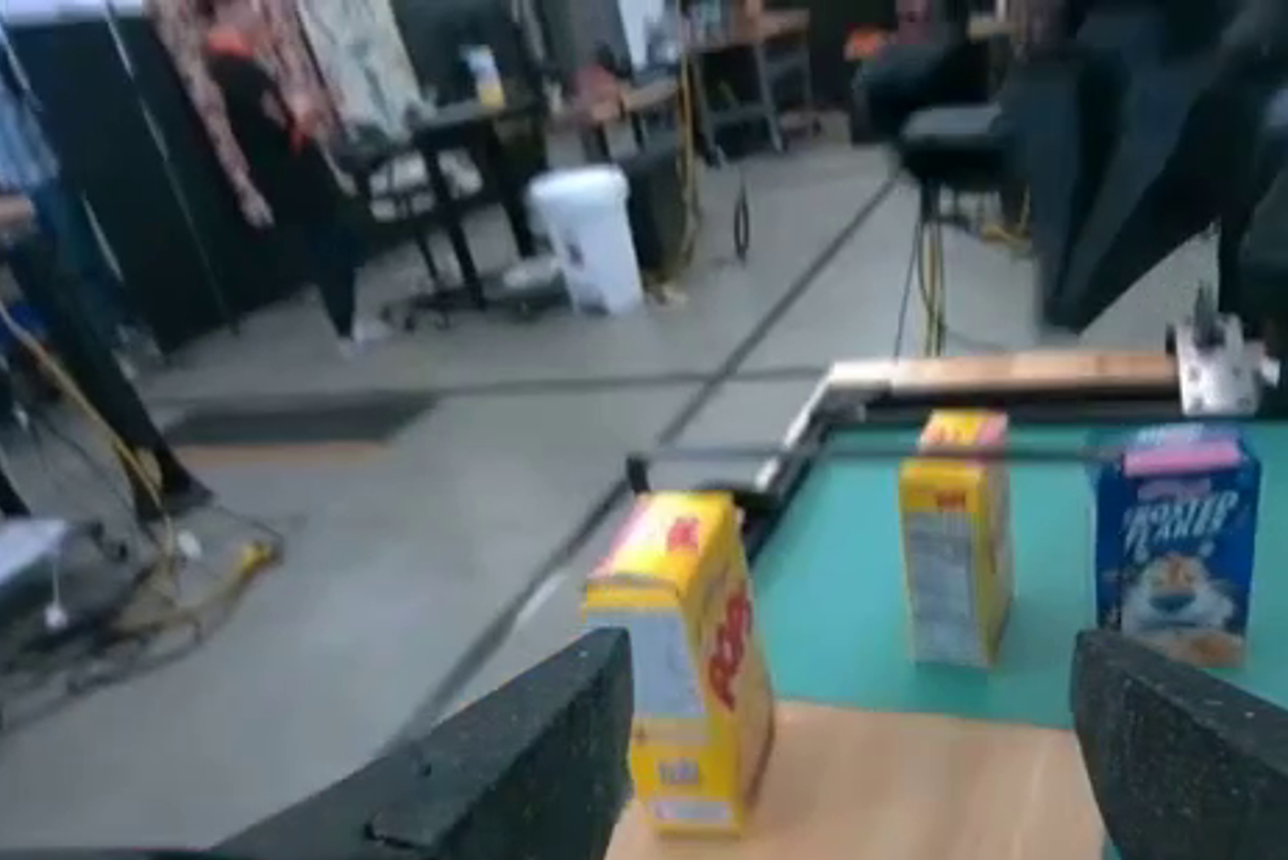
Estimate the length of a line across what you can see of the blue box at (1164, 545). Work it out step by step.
True span ≈ 7.2 cm
Opposite edges: (1097, 545), (1253, 545)
Span in the image = 1253 − 1097 = 156 px
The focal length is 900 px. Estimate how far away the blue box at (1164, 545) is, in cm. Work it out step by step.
Depth = focal length × true span / span in the image = 900 × 7.2 / 156 = 41.5 cm
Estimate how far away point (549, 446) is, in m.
3.079
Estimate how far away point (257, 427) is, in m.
3.768
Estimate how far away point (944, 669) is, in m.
0.498
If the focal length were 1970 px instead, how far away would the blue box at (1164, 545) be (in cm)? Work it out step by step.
Depth = focal length × true span / span in the image = 1970 × 7.2 / 156 = 90.9 cm
